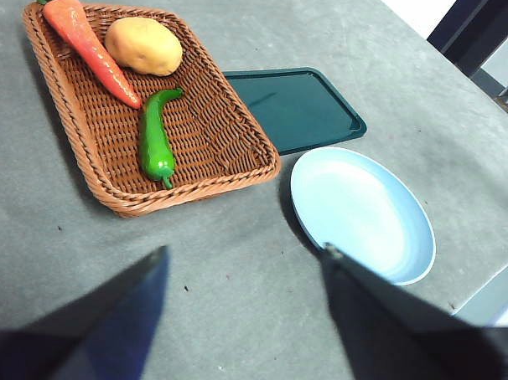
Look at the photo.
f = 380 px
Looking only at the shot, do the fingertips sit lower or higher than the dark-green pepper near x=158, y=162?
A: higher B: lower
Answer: B
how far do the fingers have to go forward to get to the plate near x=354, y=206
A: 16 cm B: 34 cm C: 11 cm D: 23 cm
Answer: B
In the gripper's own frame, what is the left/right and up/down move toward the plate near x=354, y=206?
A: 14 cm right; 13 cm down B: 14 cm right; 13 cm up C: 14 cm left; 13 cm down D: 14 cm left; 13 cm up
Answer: A
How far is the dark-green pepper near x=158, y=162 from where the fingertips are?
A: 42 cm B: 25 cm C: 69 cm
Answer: B
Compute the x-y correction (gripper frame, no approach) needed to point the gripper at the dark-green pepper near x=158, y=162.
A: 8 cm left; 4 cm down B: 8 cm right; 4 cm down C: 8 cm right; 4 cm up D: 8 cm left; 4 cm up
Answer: A
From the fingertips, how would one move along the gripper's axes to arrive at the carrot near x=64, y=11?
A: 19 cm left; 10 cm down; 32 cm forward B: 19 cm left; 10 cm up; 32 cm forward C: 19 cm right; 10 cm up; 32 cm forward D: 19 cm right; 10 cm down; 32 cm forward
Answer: B
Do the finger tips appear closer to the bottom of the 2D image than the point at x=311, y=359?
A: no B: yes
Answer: A
